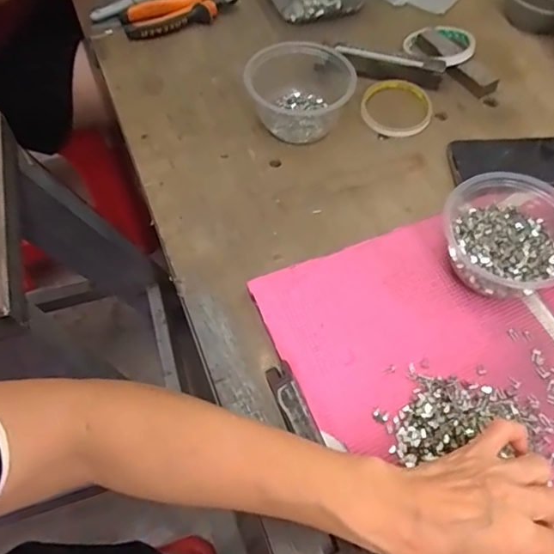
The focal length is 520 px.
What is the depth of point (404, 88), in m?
0.605
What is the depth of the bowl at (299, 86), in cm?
58.1
